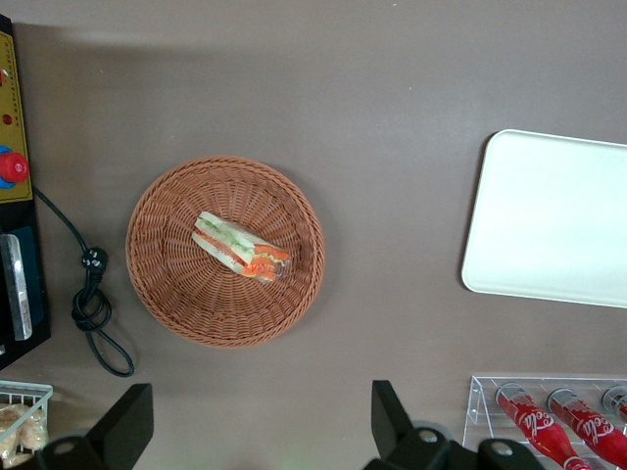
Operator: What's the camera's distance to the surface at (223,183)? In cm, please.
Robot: Roughly 57.9 centimetres from the viewpoint.
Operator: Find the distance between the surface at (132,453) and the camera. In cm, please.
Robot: I'd say 12.5 centimetres.
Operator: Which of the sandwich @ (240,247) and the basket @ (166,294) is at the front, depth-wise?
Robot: The sandwich is the nearer one.
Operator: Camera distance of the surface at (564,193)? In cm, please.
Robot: 61.6 centimetres from the camera.
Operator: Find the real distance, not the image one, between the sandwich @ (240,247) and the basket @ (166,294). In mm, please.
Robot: Looks like 181 millimetres.
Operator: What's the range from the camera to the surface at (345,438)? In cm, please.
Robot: It's 68.2 centimetres away.
